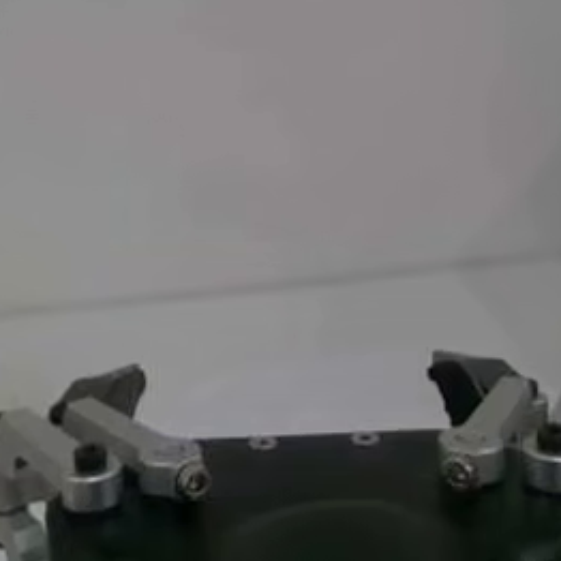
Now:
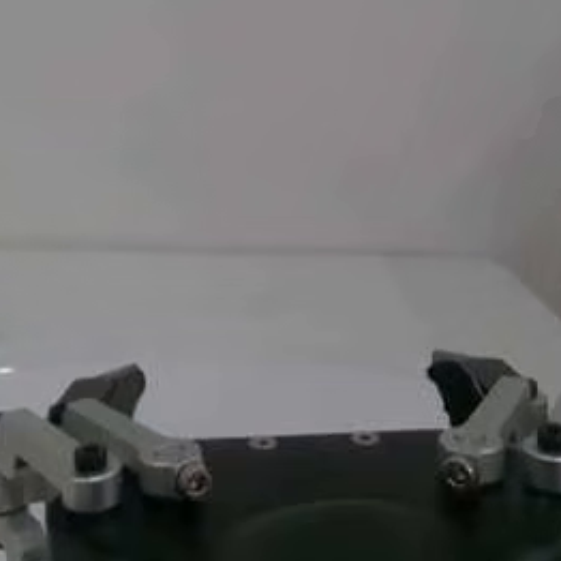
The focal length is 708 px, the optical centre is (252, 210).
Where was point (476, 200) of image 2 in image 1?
[547, 203]
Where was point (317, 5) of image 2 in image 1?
[357, 29]
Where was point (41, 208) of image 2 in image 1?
[108, 269]
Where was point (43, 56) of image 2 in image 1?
[92, 119]
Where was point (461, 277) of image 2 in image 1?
[544, 285]
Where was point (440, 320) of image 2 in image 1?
[532, 334]
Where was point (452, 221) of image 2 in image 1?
[525, 228]
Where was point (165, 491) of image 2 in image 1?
on the gripper
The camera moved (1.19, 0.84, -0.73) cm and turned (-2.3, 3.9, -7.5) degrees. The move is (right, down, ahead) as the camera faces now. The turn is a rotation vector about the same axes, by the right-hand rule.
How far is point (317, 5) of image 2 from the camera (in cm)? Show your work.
Same point in image 1: (357, 29)
Lens distortion: small
Without the rotation = (357, 29) rotated by (2.3, -3.9, 7.5) degrees = (334, 12)
Shift in x = 334 − 317 = 17 px
Pixels from centre = 334 − 252 = 82 px
Depth = (focal length × move right − pixels from centre × move ahead) / shift = (708 × 1.19 − 82 × (-0.73)) / 17 = (842.52 − (-59.86)) / 17 = 902.38 / 17 = 53.1 cm
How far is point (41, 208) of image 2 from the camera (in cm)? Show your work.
Same point in image 1: (108, 269)
Lens distortion: small
Without the rotation = (108, 269) rotated by (2.3, -3.9, 7.5) degrees = (53, 219)
Shift in x = 53 − 41 = 12 px
Pixels from centre = 53 − 252 = -199 px
Depth = (focal length × move right − pixels from centre × move ahead) / shift = (708 × 1.19 − (-199) × (-0.73)) / 12 = (842.52 − 145.27) / 12 = 697.25 / 12 = 58.1 cm
